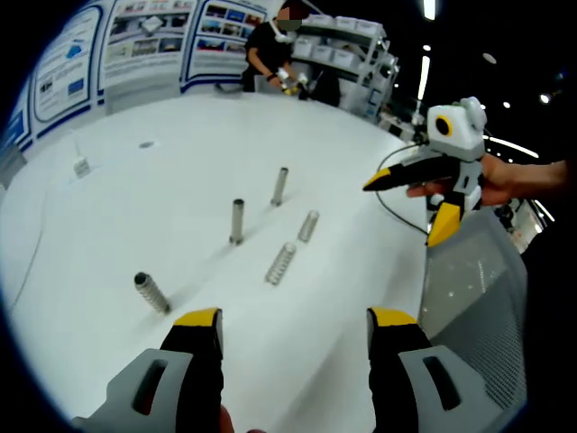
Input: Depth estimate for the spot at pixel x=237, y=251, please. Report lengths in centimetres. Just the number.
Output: 21
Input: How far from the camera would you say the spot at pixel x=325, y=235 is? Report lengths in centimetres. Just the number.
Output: 26
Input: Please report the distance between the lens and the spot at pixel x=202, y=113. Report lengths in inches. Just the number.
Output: 22
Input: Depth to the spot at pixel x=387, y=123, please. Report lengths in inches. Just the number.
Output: 179
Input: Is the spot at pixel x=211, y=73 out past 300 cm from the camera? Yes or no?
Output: No
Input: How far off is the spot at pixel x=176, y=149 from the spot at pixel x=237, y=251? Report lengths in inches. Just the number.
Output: 11
